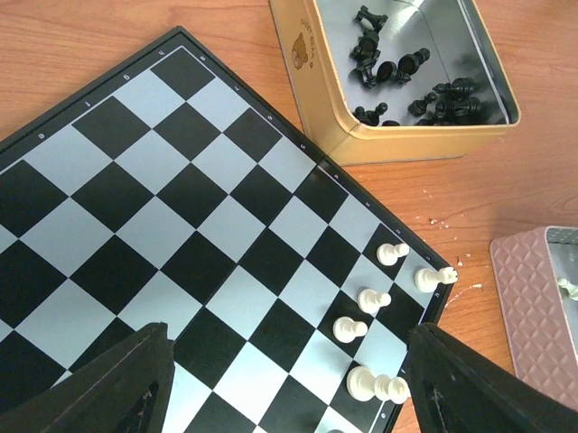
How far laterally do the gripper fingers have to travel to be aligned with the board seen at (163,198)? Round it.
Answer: For the board seen at (163,198): 0.08 m left.
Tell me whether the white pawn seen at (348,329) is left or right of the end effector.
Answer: Right, judging by the image.
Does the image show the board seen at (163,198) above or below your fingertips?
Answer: The board seen at (163,198) appears above the fingertips in the image.
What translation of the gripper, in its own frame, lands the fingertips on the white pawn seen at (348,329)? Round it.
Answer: Shift 0.04 m right, 0.08 m down and 0.10 m forward.
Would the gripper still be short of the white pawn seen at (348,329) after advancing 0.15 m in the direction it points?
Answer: No.
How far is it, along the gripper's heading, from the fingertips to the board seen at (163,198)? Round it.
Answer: 0.12 m along the approach axis.
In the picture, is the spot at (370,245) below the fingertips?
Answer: No.
